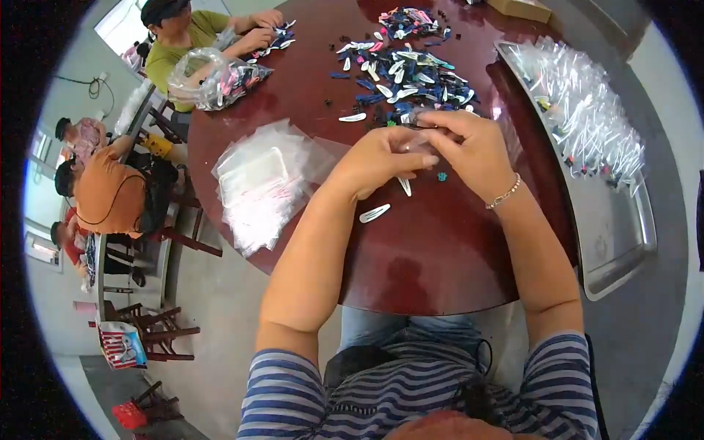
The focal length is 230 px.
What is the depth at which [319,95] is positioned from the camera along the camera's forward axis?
409 millimetres

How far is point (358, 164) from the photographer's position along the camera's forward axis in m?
0.244

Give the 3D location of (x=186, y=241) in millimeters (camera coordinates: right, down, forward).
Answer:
(-1438, 164, 1314)

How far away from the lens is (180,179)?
124.0 cm

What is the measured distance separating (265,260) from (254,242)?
0.118 feet

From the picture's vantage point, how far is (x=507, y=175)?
205 mm

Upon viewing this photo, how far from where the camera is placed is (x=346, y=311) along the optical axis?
534 mm

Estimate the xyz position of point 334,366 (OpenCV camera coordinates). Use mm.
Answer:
(-83, 333, 432)

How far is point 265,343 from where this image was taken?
244 mm

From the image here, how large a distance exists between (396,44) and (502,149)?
0.417 metres

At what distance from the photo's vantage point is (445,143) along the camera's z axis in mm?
227

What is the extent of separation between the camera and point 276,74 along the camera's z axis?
17.93 inches

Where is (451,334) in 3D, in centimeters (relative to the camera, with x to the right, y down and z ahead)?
(17.8, 25.4, 43.5)

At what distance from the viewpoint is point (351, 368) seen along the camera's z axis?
16.56 inches
